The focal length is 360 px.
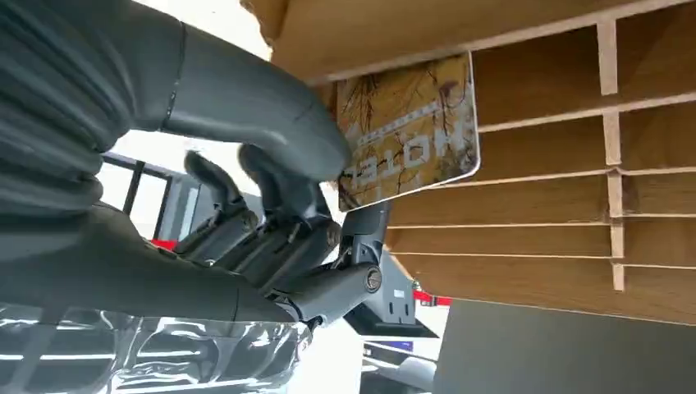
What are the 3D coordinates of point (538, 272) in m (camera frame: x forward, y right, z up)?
(0.189, 0.102, -0.039)

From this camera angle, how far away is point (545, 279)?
7.35 inches

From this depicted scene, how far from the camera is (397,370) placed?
8751 mm

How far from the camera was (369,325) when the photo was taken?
1.421 meters

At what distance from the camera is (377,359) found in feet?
29.881

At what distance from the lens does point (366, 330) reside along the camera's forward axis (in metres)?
1.385

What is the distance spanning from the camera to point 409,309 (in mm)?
1584

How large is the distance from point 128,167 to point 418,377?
782.6cm

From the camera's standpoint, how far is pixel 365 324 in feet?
4.680

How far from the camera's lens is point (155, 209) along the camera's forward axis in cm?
318.4

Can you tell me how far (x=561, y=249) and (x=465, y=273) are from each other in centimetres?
6.2

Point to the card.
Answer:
(410, 135)

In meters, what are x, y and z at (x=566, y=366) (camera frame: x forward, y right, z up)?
(0.259, 0.161, -0.123)

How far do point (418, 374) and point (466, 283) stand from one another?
9291 millimetres
